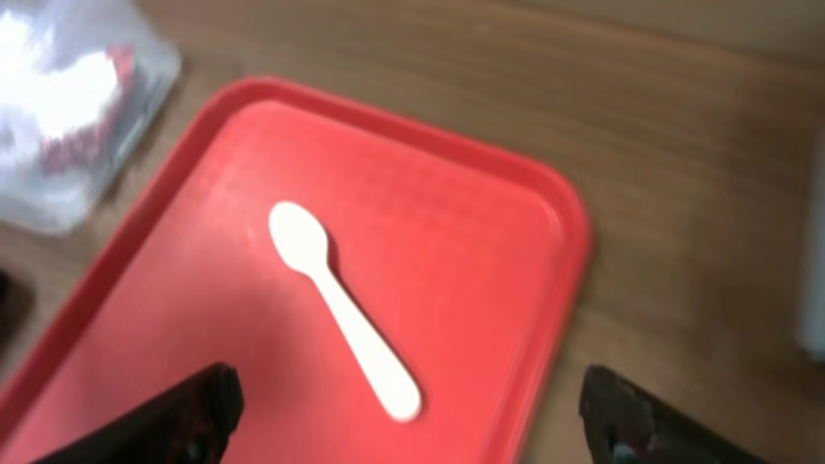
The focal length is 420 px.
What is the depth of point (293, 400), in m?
0.253
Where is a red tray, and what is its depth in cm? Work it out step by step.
Location: (503, 245)
Edge pixels: (89, 271), (584, 271)
Apparent span = 584 - 89 = 495 px
Physical span ≈ 33.0 cm
Distance = focal length * physical span / apparent span = 420 * 33.0 / 495 = 28.0 cm
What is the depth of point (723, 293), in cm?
25.1
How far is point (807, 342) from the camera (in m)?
0.236
